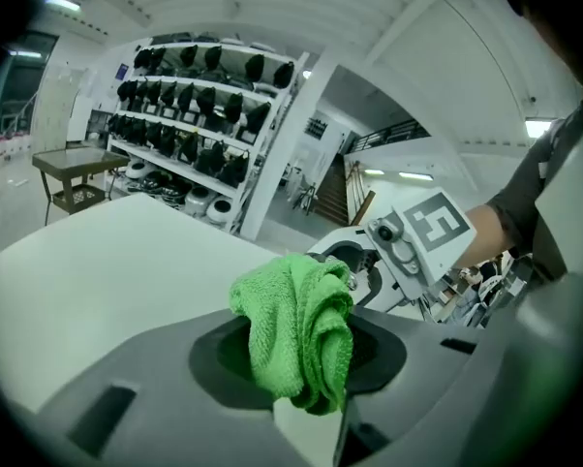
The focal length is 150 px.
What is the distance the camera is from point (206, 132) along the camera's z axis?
3.245 feet

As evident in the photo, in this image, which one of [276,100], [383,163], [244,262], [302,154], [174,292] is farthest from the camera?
[302,154]

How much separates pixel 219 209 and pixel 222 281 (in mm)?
1340

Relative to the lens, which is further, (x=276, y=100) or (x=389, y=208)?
(x=389, y=208)

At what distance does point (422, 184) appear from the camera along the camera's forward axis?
10.557 ft

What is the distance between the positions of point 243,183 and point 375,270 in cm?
124.1

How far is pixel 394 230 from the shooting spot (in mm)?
136

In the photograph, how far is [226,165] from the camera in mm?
1157

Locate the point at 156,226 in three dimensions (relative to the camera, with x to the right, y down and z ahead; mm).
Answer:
(-287, -13, 248)

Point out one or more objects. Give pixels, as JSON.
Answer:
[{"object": "bunched green cloth", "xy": [296, 325]}, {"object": "small brown table", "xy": [75, 166]}]

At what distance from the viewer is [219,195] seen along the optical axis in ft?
5.226

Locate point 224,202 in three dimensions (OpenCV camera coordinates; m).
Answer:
(-0.734, -0.340, 1.495)

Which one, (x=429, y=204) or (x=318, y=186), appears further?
(x=318, y=186)

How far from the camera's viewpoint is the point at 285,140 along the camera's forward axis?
1471mm

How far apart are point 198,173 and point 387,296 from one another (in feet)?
5.307

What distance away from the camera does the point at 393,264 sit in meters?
0.143

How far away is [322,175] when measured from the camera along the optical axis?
138.12 inches

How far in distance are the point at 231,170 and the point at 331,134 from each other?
706.6 centimetres
